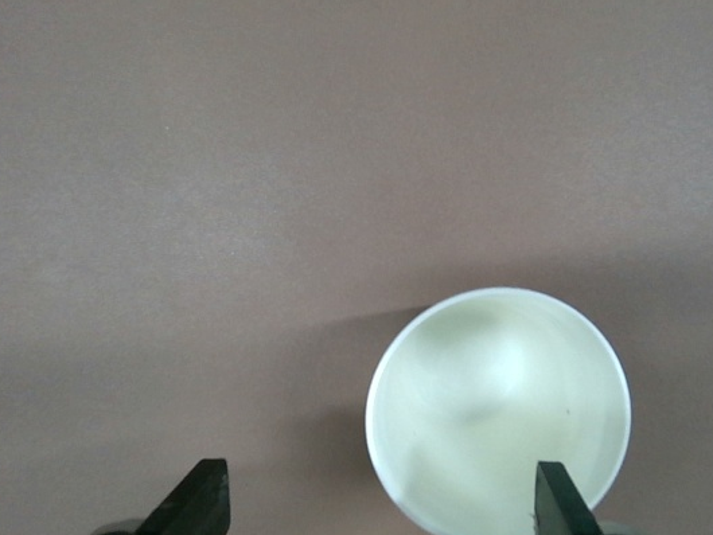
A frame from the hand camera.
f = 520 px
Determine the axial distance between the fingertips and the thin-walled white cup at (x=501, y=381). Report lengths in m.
0.067 meters
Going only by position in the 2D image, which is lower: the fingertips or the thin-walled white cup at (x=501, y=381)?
The fingertips
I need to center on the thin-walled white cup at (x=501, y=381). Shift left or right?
Right
